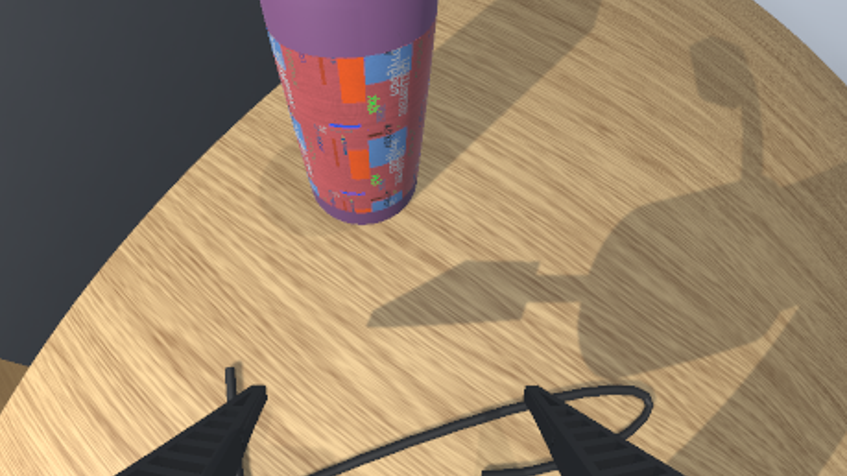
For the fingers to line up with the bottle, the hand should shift 0.016m left.
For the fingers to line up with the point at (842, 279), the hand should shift 0.442m right.
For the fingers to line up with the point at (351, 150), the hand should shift 0.019m left.
